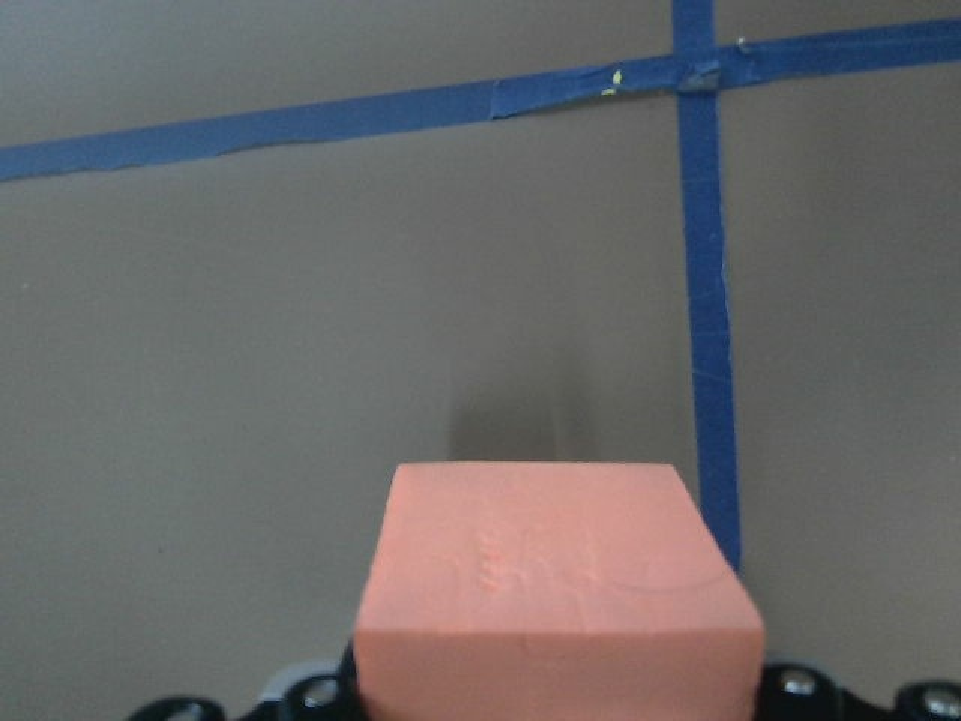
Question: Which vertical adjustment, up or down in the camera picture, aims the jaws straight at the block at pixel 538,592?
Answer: In the picture, up.

